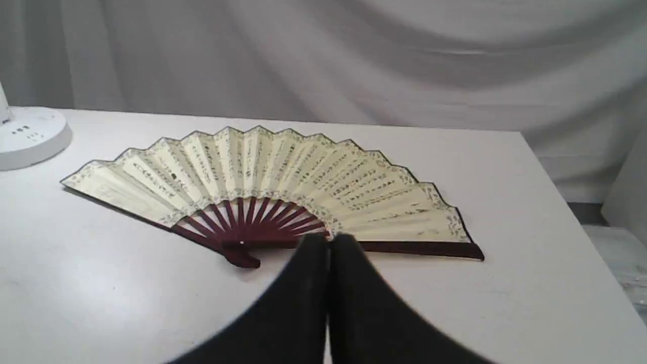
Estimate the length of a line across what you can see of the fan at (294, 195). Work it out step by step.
Physical size ≈ 48.9 cm
Edge pixels: (100, 202), (437, 190)
Size in pixels = √((437 − 100)² + (202 − 190)²) = 337 px
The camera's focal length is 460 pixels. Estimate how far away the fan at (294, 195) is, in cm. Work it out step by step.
Distance from the camera = focal length × physical size / size in pixels = 460 × 48.9 / 337 = 66.7 cm
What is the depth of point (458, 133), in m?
0.852
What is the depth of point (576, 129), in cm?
186.6
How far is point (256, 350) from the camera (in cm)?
6.4
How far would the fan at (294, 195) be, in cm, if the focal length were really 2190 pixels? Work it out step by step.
Distance from the camera = focal length × physical size / size in pixels = 2190 × 48.9 / 337 = 317.8 cm
